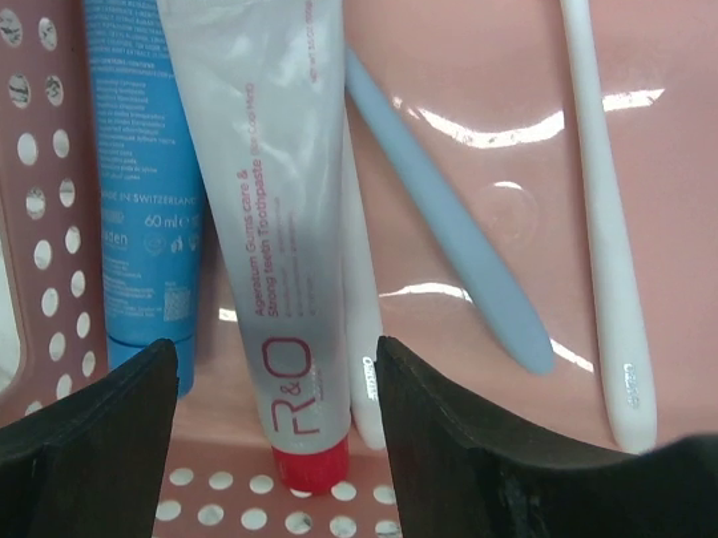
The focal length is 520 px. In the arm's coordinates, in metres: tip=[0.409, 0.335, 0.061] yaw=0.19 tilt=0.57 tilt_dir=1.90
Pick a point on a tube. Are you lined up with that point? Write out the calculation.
Tube: pixel (255, 37)
Spot straight below the gripper: (279, 340)
Offset right in the picture ≈ -0.003 m
Offset up in the picture ≈ 0.083 m
Picture right, in the arm's axes = (cos(yaw), sin(yaw)) = (cos(0.19), sin(0.19)) = (0.982, 0.189)
Picture up, in the arm's axes = (-sin(yaw), cos(yaw)) = (-0.189, 0.982)
Move = offset right × picture right + offset up × picture up = -0.003 × (0.982, 0.189) + 0.083 × (-0.189, 0.982) = (-0.019, 0.081) m
Goal = tip + move = (0.409, 0.335) + (-0.019, 0.081) = (0.390, 0.416) m
Distance to move = √((-0.019)² + 0.081²) = 0.083 m
Lined up (within 0.02 m)? 0.083 ≥ 0.02, so no
